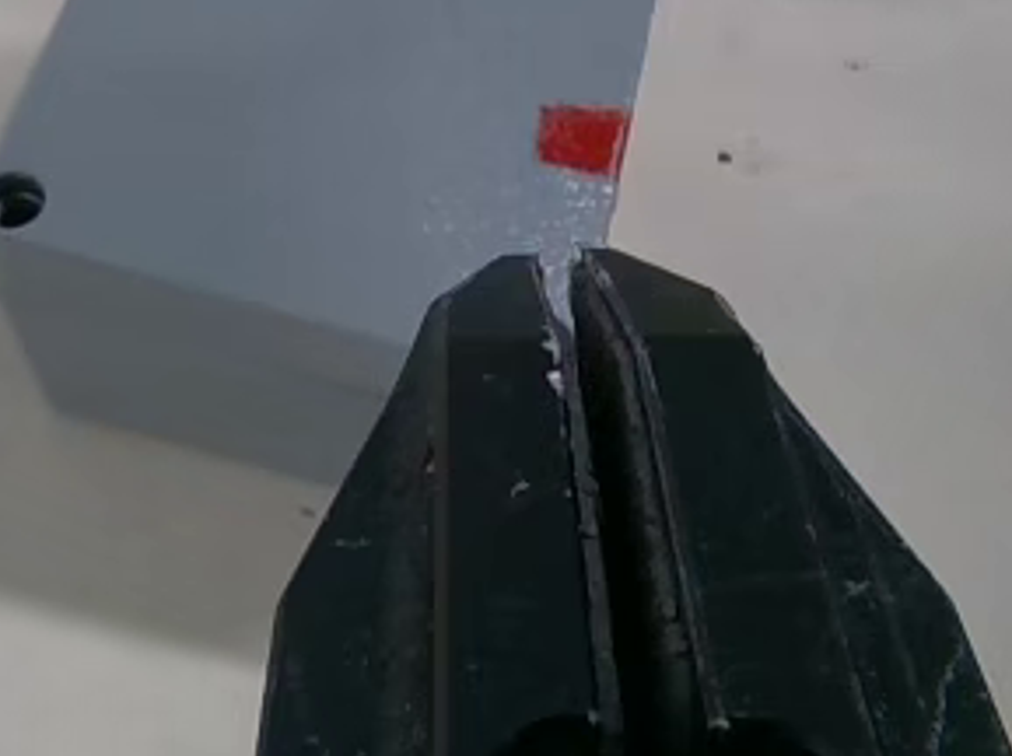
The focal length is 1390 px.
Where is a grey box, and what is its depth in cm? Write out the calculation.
Pixel: (337, 47)
Edge pixels: (40, 66), (609, 215)
Size in the image = sqrt((609 - 40)**2 + (215 - 66)**2) = 588 px
Physical size ~ 7.0 cm
Distance = focal length * physical size / size in the image = 1390 * 7.0 / 588 = 16.5 cm
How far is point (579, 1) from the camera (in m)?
0.18
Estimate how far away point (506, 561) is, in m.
0.07
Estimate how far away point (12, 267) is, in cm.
16.1
